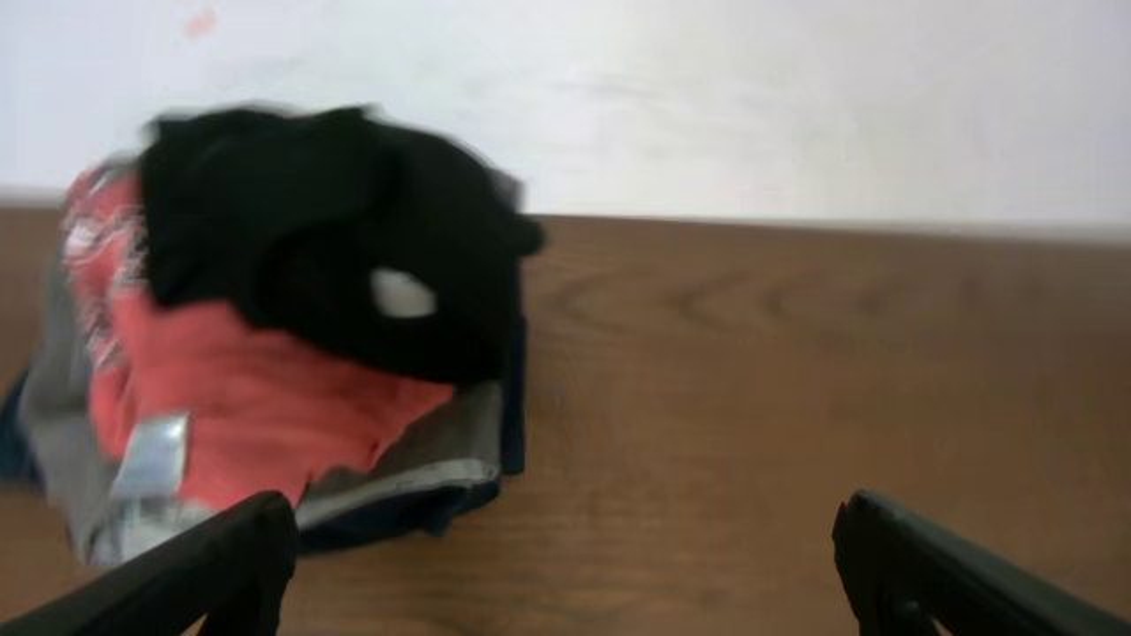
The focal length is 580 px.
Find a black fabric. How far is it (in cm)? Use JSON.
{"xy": [296, 202], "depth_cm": 24.8}
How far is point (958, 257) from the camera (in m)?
0.63
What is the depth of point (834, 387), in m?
0.51
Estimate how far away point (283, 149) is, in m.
0.27
